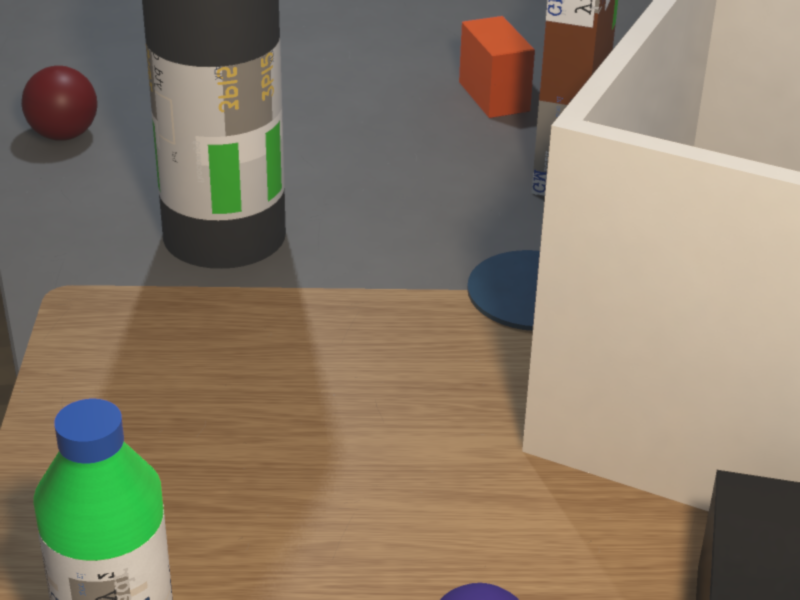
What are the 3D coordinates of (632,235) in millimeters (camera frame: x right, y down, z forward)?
(120, -33, 769)

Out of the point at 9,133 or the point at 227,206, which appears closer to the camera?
the point at 227,206

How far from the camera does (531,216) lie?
3.597 feet

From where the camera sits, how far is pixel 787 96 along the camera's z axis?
100.3 cm

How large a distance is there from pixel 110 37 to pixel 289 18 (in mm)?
163

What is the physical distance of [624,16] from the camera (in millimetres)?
1381

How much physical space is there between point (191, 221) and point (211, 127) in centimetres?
7.7

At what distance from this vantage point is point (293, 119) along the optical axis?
1.209 metres

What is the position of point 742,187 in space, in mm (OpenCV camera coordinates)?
(167, -55, 726)

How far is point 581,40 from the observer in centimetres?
103.9

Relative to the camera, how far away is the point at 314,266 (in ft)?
3.406

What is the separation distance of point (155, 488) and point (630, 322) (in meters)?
0.270

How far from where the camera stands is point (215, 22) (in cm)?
92.6

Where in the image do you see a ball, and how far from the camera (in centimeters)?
(59, 103), 113.5 centimeters

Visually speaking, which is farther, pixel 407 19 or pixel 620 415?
pixel 407 19

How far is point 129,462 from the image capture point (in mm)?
685

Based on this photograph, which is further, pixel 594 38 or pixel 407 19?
pixel 407 19

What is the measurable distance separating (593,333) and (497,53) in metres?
0.430
